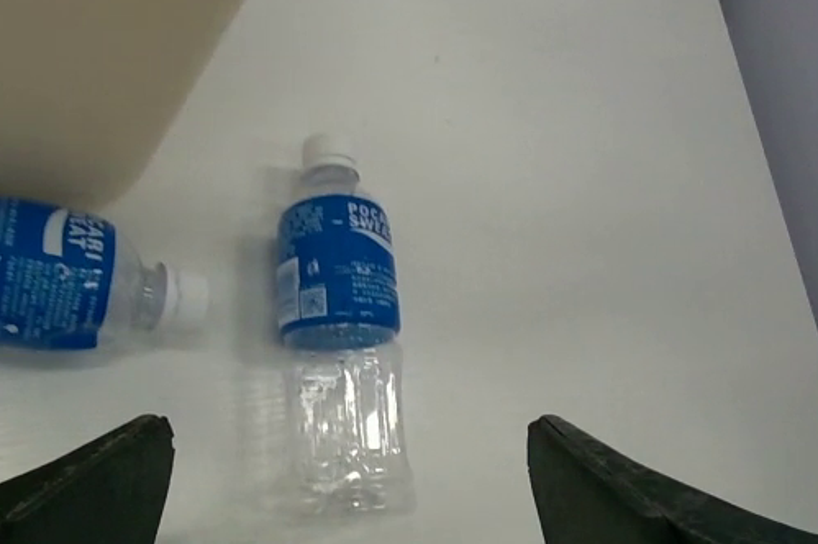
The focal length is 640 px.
The sideways direction that takes the gripper toward the blue-labelled bottle located at (2, 266) is left.
The way the bin located at (27, 49) must go, vertically in the frame, to land at the blue-labelled bottle located at (2, 266) is down.
The bin located at (27, 49) is out of line with the gripper, and to fix that it must be moved in the image to the right.
